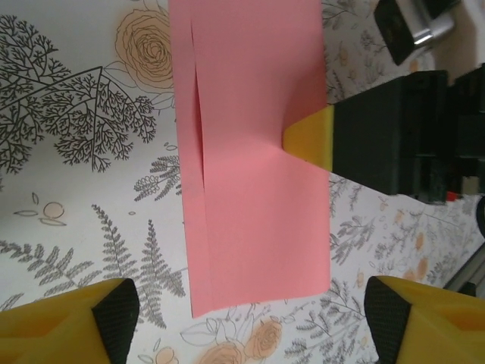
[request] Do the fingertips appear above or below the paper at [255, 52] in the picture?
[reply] below
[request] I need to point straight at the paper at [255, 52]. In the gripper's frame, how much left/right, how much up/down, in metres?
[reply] right by 0.004 and up by 0.065
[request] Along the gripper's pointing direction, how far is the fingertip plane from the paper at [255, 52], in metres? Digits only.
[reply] 0.126
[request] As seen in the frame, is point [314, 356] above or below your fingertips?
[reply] below
